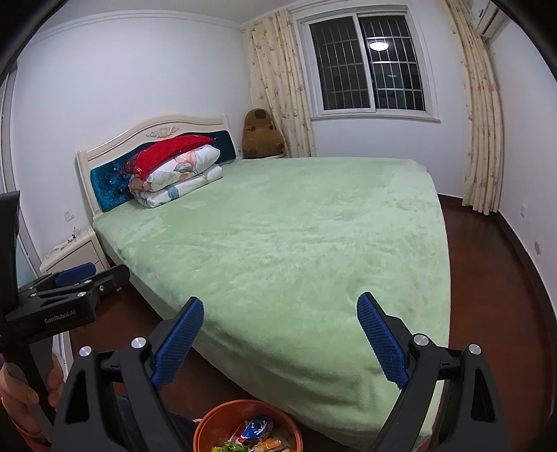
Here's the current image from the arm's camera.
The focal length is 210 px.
### Tell me how far into the scene the point at 144,204 sits, measured from the camera.
Approximately 1.30 metres.

### Relative to the camera, is the point at 438,336 nearer than the point at 355,74? True or false?
true

### What's the depth of the point at 336,114 in this frame?
Approximately 2.17 metres.

### need distance the point at 325,120 to the point at 274,132
0.66 metres or so.

### Tell me the distance between the camera and the point at 266,160.
Maybe 2.07 metres.

